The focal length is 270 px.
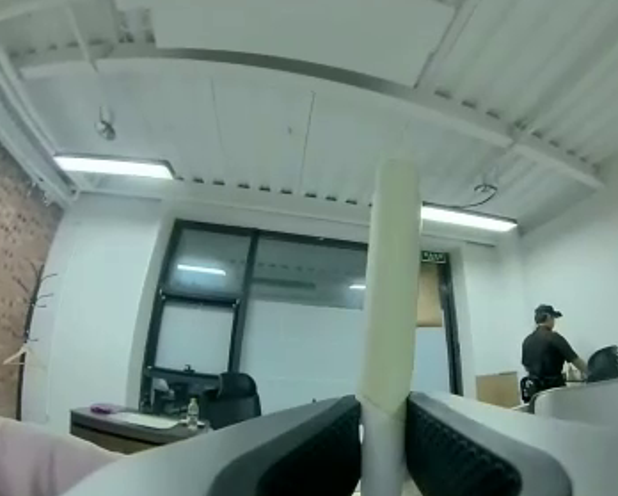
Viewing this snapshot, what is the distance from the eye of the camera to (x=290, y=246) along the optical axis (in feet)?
11.550

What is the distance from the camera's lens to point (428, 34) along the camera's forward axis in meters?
1.081

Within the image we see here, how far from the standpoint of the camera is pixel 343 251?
3589 mm

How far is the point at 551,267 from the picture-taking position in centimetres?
265.8

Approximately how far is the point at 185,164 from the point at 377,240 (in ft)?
10.642

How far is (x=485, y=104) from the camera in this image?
176.2cm

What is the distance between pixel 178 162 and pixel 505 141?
3258mm

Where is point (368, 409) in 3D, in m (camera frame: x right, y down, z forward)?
(0.021, 0.065, 0.096)

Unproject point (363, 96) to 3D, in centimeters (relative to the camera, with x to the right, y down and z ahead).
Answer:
(32.8, -105.0, 170.0)

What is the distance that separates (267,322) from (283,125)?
208.0 centimetres

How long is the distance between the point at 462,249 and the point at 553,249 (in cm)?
134.4

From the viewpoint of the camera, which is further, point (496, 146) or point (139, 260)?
point (139, 260)

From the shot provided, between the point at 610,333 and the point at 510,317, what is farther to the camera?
the point at 510,317

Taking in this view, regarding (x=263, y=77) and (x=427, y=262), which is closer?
(x=263, y=77)

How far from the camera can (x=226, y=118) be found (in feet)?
7.475

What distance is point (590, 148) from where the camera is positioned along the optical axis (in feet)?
5.804

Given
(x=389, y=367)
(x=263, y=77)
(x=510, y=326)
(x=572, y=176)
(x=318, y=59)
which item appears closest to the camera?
(x=389, y=367)

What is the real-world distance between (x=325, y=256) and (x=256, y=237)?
0.915 m

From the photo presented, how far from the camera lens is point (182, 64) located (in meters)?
1.567

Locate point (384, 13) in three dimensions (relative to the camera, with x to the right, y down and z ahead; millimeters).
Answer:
(290, -1154, 1039)

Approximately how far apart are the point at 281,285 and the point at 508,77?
3.118m

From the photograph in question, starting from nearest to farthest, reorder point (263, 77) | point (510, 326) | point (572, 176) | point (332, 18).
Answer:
1. point (332, 18)
2. point (263, 77)
3. point (572, 176)
4. point (510, 326)

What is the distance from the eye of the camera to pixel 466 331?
3.148m
